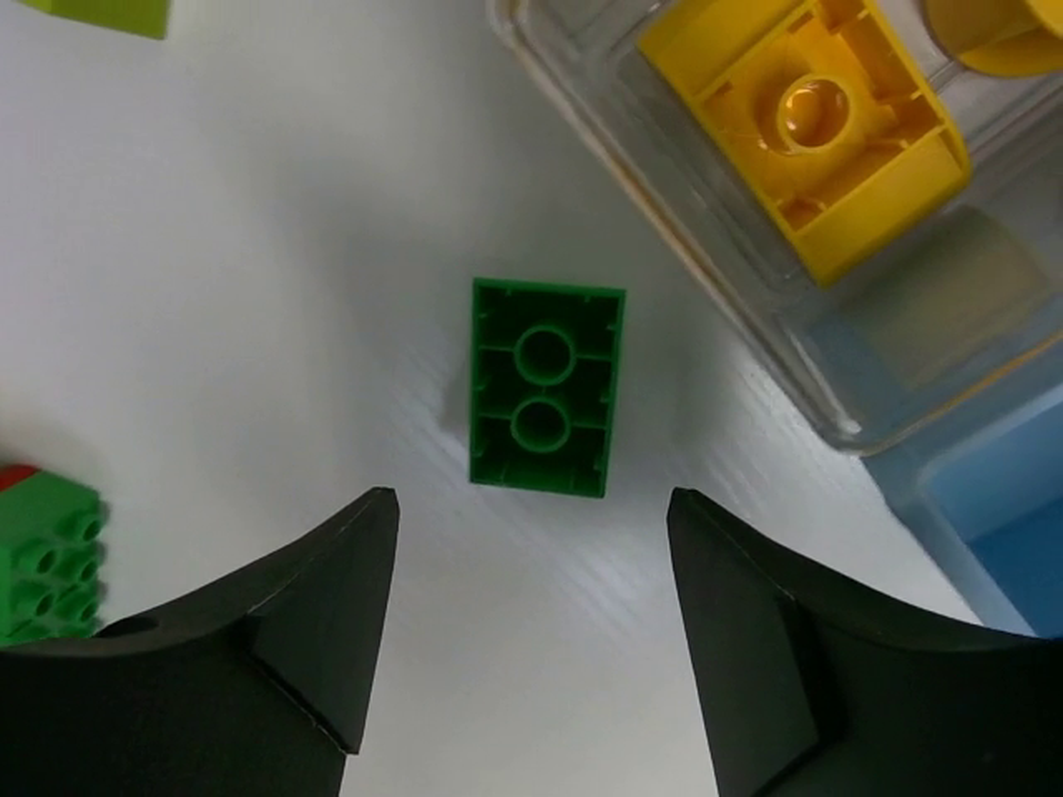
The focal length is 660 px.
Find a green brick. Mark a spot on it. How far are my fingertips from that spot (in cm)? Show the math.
Where the fingertips would meet: at (531, 501), depth: about 14.9 cm
Green brick: at (543, 339), depth: about 14.1 cm
Forward = object depth - fingertip depth = 14.1 - 14.9 = -0.8 cm
Right of the fingertips: about 0.3 cm
Down from the fingertips: about -3.6 cm
Straight-line distance = sqrt(forward^2 + right^2 + down^2) = sqrt((-0.8)^2 + 0.3^2 + (-3.6)^2) = 3.7 cm
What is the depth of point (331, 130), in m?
0.147
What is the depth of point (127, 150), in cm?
15.5
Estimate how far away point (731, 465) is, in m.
0.164
